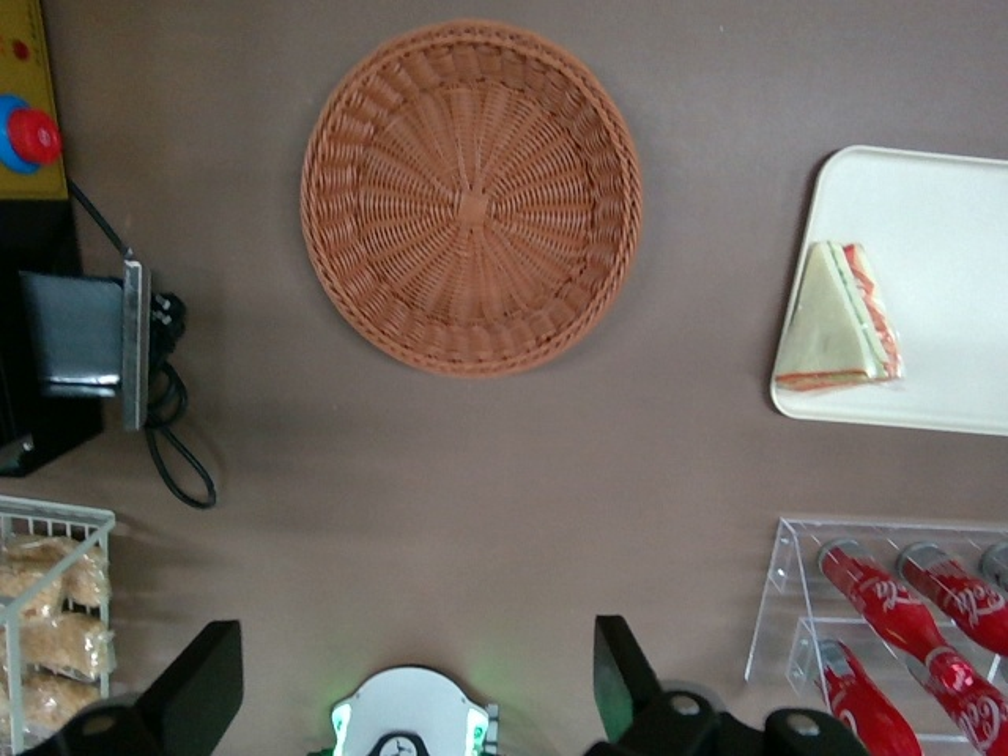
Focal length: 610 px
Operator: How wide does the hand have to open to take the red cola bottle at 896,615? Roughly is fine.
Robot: The red cola bottle at 896,615: about 5 cm.
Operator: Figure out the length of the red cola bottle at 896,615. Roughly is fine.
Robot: 19 cm, roughly.
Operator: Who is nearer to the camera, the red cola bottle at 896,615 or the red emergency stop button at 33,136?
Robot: The red emergency stop button, it seems.
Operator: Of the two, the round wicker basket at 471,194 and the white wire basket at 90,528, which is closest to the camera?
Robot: The round wicker basket is nearer.
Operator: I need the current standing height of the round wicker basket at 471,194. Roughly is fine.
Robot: It stands 6 cm high.
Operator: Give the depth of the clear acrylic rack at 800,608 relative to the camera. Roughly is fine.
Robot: The camera is 71 cm from the clear acrylic rack at 800,608.
